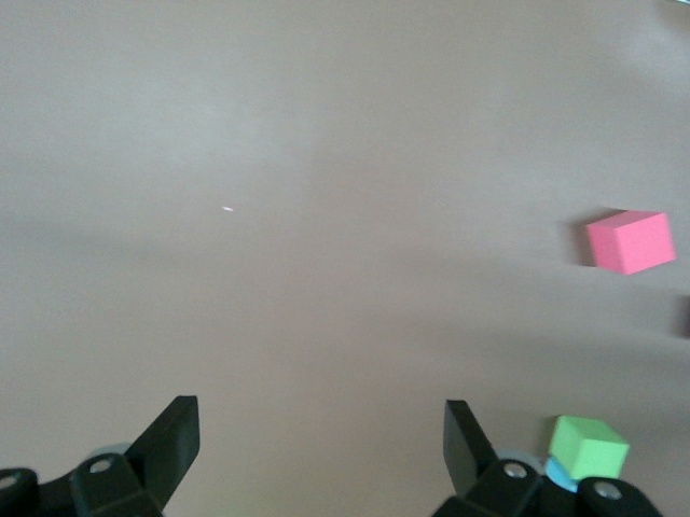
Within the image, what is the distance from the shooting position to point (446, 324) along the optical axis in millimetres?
568

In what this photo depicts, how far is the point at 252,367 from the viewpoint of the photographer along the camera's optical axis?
0.577m

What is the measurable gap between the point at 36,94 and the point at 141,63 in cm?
13.9

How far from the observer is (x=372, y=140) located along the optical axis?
528 millimetres

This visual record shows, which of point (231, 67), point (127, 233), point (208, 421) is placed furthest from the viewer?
point (208, 421)

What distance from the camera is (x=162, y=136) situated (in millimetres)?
524

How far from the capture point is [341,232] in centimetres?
54.6

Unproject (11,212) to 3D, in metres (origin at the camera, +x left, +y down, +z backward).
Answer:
(0.439, -0.066, -0.540)

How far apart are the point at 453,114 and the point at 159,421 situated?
1.629 feet

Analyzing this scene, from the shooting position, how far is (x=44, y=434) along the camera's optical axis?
0.594m

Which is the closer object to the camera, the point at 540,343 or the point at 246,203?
the point at 246,203

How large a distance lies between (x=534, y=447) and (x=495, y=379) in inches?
4.85

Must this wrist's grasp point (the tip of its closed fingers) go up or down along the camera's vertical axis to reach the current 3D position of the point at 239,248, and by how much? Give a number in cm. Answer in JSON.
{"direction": "up", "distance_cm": 8.2}

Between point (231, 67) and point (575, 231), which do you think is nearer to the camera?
point (231, 67)

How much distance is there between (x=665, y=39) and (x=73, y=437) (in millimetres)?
948

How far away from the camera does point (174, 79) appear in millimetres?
513

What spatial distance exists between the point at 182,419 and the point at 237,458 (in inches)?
20.73

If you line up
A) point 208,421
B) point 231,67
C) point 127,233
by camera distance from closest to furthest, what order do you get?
point 231,67, point 127,233, point 208,421

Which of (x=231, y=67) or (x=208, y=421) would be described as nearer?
(x=231, y=67)

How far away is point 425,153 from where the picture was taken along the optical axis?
0.531 metres

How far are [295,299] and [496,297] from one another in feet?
0.885

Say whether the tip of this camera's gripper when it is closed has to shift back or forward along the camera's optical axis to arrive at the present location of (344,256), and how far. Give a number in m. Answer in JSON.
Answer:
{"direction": "forward", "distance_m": 0.387}

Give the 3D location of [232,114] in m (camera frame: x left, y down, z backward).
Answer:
(0.145, -0.186, -0.521)

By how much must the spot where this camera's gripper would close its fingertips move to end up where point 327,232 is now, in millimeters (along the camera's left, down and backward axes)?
(17, -103, -382)

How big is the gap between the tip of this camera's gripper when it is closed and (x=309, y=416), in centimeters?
45.4

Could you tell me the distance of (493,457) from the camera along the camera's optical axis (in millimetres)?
115

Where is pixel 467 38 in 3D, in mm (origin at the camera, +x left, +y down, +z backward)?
(-146, -276, -509)
